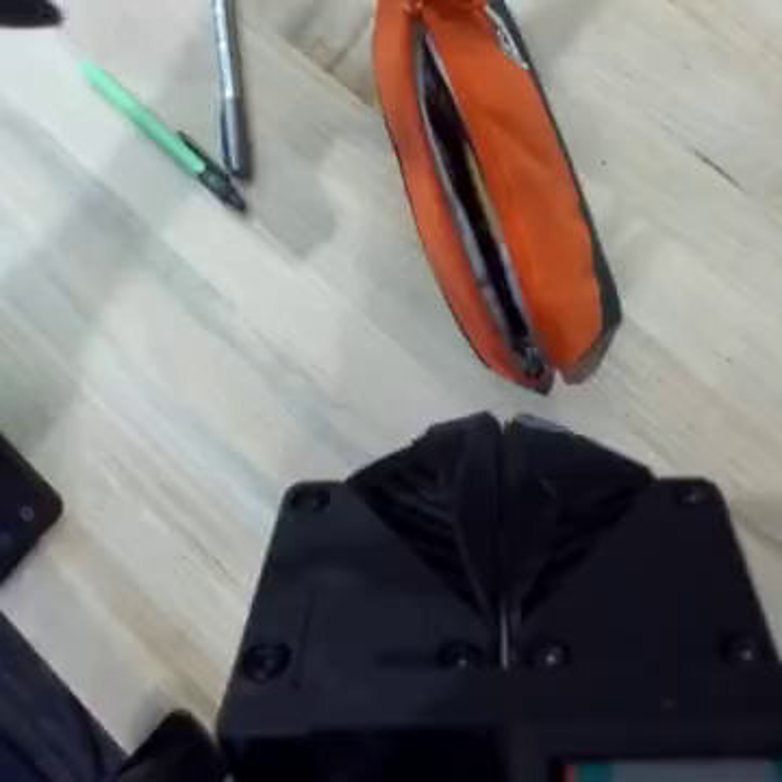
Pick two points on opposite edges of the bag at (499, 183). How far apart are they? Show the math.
Real span: about 7.7 cm
Edges: (414, 214), (568, 160)
Span in pixels = sqrt((568 - 414)^2 + (214 - 160)^2) = 163 px
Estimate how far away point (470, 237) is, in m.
0.34
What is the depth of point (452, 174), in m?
0.34
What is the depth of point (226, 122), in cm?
45.8
